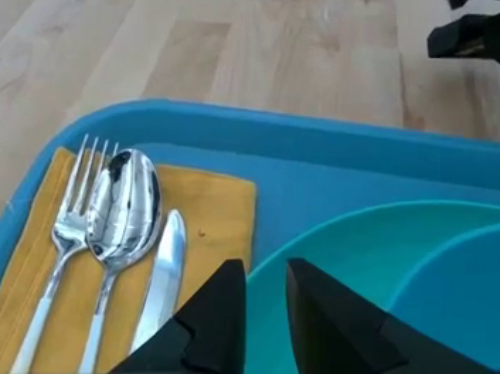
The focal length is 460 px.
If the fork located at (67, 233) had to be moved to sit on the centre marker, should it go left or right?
right
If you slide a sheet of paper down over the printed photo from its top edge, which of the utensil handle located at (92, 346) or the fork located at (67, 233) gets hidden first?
the fork
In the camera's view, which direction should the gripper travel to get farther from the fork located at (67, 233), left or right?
right
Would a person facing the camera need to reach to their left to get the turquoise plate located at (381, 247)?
yes
